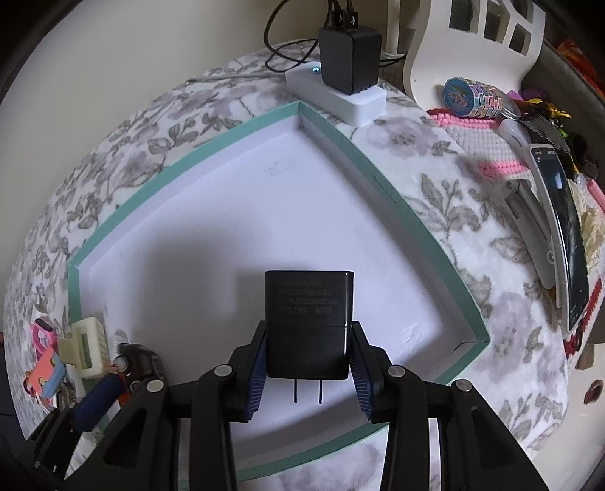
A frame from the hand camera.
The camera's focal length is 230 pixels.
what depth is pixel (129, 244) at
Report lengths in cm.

17.4 centimeters.

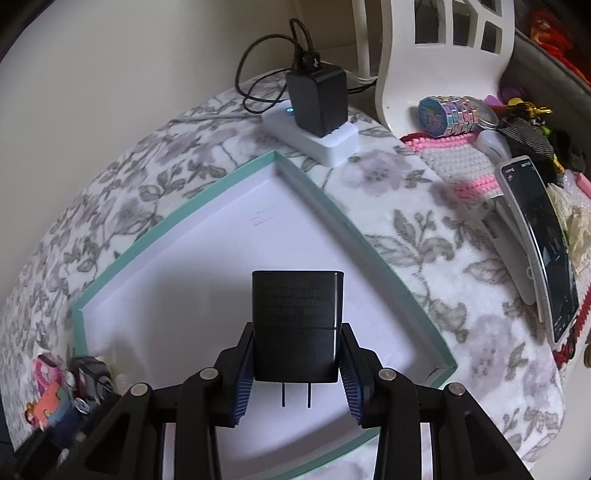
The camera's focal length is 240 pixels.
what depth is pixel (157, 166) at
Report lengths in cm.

30.1 centimeters.

